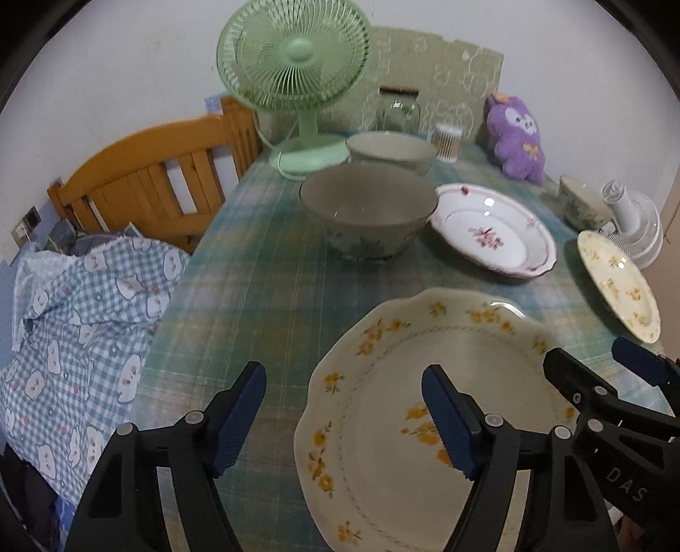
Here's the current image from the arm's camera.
Would you say the large yellow-flowered plate seen at (408,425) sits under 30 cm away from the camera? Return a boolean.

True

distance from camera to the point at (253,308)? Report lengths in centimeters. Number only.

22.6

depth of the point at (192,353)
Report lengths in centimeters. Number only.

19.7

what is distance of the point at (271,269) to the camera
Report lengths in centimeters. Number only.

25.6

Tell which is farther away: the point at (396,156) or the point at (194,424).

point at (396,156)

Calculate the distance from the point at (253,308) to the large yellow-flowered plate seen at (408,425). Report lengths in centimeters. Number only.

16.1

